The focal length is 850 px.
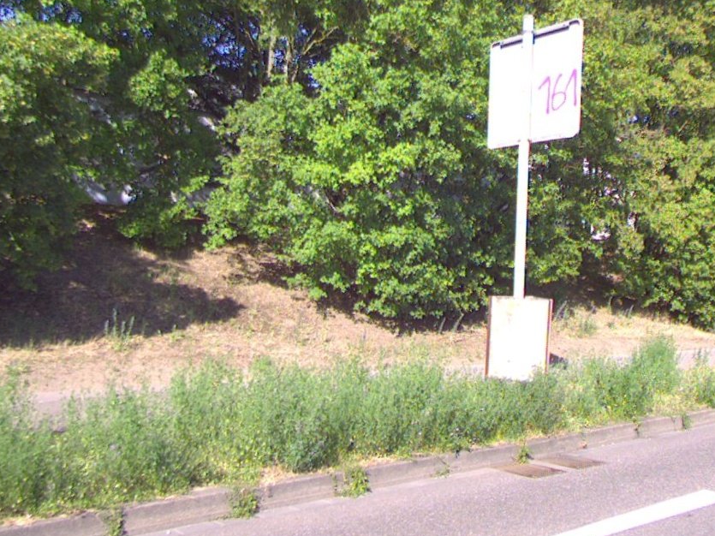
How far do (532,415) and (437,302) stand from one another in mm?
8320

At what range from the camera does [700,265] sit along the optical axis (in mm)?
19869

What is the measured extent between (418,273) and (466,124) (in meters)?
2.56

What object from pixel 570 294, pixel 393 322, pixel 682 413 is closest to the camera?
pixel 682 413

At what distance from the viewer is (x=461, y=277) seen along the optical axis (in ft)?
49.4

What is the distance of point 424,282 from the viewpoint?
14069 mm

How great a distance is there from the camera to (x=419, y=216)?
14163mm

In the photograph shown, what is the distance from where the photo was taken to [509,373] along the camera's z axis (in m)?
8.49

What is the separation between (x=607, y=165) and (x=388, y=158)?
22.9 feet

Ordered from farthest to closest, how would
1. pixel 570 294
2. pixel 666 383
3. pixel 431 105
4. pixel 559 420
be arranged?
pixel 570 294
pixel 431 105
pixel 666 383
pixel 559 420

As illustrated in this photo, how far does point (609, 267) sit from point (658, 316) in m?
1.80

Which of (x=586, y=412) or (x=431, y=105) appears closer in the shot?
(x=586, y=412)

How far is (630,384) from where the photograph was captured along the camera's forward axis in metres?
9.31

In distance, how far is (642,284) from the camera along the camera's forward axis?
65.8 ft

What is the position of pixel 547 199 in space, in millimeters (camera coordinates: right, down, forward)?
(3587, -1206, 15871)

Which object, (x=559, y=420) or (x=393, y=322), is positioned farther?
(x=393, y=322)

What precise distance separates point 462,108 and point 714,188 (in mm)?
9900

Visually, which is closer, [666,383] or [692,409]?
[692,409]

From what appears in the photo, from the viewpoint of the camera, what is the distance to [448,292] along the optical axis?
14.4m

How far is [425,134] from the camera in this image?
12918 mm

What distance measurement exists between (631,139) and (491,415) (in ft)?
37.6

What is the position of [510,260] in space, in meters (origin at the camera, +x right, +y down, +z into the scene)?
(2.88, -0.12, 15.68)

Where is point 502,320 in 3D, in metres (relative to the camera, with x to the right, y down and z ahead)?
(1.63, 0.56, 9.39)
